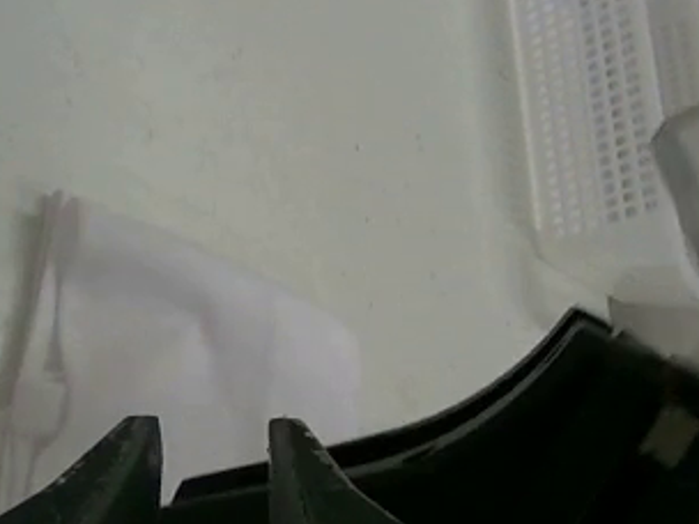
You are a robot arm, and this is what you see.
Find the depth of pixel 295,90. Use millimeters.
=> approx. 455 mm
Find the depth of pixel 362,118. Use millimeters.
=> approx. 506 mm
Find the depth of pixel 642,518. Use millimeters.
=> approx. 166 mm
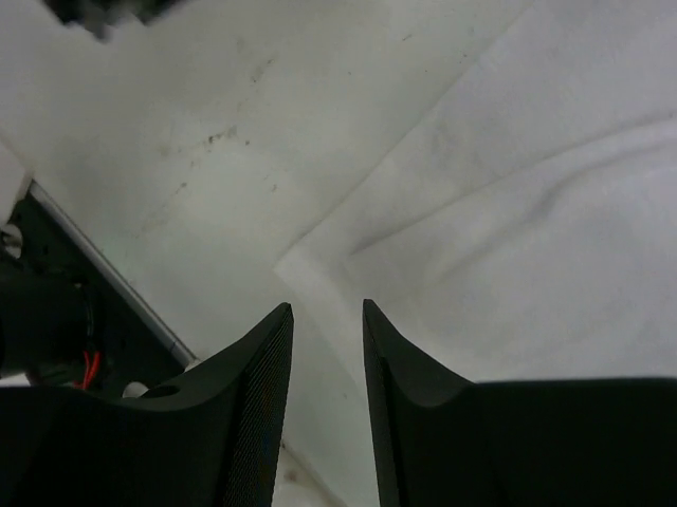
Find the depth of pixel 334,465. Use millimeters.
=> approx. 222 mm
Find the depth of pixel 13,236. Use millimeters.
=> approx. 321 mm
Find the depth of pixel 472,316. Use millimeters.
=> approx. 189 mm
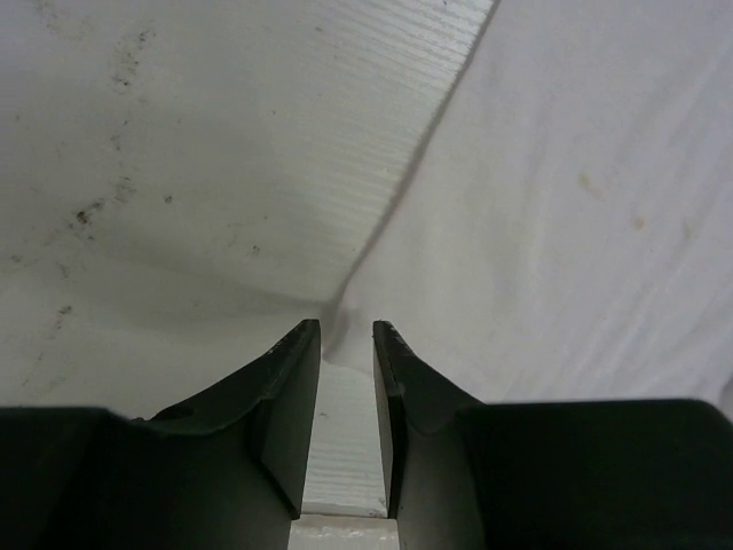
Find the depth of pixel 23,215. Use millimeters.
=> approx. 136 mm
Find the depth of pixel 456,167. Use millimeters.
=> approx. 153 mm
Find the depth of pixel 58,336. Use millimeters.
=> approx. 152 mm
